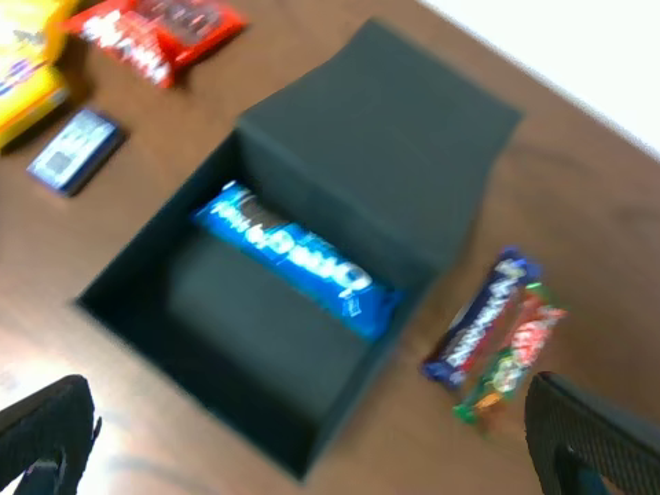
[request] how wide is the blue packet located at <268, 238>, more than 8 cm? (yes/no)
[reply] no
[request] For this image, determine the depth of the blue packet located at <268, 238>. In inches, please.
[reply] Somewhere near 14.4 in.
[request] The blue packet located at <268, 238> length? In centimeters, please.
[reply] I'd put the blue packet located at <268, 238> at 17.4 cm.
